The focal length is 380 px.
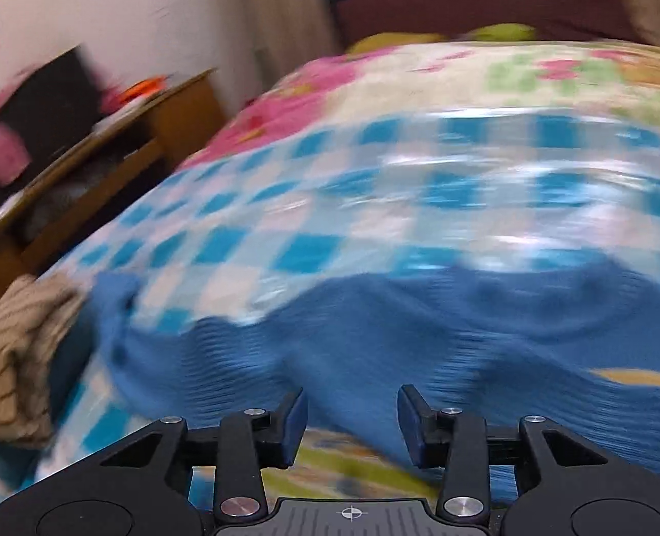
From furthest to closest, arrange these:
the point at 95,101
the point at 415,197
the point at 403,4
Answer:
1. the point at 403,4
2. the point at 95,101
3. the point at 415,197

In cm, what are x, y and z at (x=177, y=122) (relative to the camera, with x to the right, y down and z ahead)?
(-57.0, -55.0, 127.2)

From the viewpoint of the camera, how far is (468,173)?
37.5 cm

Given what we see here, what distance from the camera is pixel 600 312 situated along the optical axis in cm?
18.9

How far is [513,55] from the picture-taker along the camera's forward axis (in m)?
0.71

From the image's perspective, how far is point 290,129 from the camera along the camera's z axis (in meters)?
0.71

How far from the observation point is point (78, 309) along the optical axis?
384 mm

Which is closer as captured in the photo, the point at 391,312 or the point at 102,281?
the point at 391,312

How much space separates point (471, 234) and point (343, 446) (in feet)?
0.68

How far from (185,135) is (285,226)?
1135mm

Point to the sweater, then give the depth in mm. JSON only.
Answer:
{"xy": [455, 339], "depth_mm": 222}

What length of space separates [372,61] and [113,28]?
4.570 feet

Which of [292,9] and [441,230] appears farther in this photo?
[292,9]

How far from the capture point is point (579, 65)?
57.2 centimetres

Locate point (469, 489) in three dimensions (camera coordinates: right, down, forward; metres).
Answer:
(0.025, 0.039, 0.056)

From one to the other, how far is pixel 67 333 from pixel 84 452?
15.3 cm

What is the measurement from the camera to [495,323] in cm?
22.0

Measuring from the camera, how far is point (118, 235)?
1.945ft
